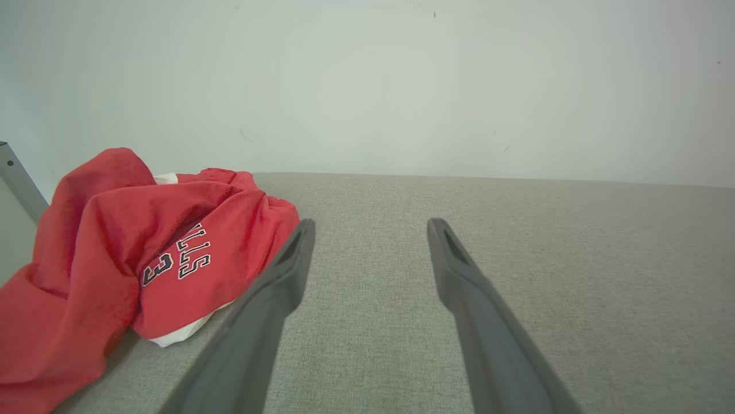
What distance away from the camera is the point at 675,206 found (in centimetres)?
38.6

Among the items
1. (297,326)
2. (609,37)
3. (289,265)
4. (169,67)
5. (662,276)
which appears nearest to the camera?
(289,265)

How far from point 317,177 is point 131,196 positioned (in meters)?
0.275

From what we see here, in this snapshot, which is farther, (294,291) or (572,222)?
(572,222)

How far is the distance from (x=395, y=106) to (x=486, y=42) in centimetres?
20.1

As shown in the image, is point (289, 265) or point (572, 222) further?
point (572, 222)

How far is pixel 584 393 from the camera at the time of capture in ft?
0.617

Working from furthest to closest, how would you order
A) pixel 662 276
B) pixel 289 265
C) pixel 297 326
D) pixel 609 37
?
1. pixel 609 37
2. pixel 662 276
3. pixel 297 326
4. pixel 289 265

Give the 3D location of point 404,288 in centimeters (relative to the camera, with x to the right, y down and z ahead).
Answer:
(3.4, 6.4, 26.0)

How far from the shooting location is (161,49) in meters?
0.555

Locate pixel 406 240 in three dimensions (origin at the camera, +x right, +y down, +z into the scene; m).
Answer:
(0.044, 0.023, 0.315)

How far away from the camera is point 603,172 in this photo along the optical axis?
623 mm

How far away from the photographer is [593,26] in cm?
48.3

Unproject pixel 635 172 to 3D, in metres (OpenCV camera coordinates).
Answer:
(0.619, -0.108, 0.617)

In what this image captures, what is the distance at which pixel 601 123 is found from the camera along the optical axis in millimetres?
570

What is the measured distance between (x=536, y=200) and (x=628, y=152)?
414 mm

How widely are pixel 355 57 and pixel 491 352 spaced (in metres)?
0.594

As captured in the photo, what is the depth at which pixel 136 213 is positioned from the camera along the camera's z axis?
229 millimetres

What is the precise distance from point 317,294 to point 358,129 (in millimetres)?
446

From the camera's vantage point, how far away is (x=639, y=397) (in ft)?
0.605

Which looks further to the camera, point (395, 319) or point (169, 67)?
point (169, 67)

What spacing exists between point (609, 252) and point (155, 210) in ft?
1.497

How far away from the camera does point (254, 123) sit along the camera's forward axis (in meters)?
0.624
